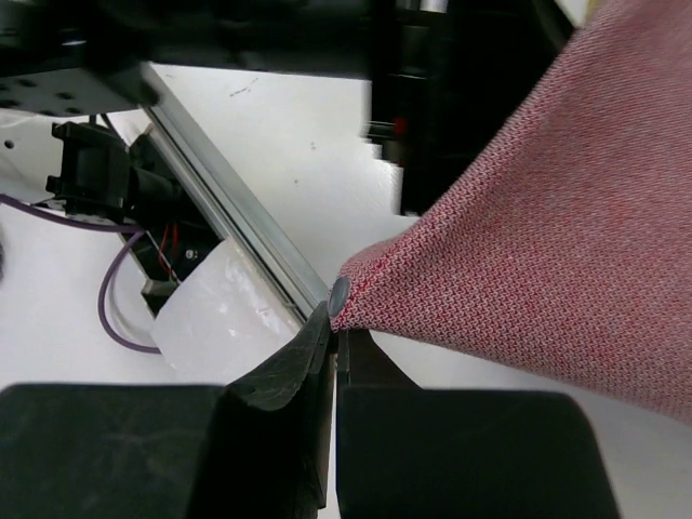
the point at (349, 35) depth ... 15 cm
the point at (188, 277) camera distance ... 46 cm
camera depth of the point at (580, 120) ... 12 cm
Euclidean the point at (186, 359)–the point at (216, 172) ... 21 cm
depth to the point at (183, 38) ... 16 cm
the point at (580, 120) distance from the point at (188, 277) ... 42 cm
the point at (216, 172) camera depth ... 48 cm
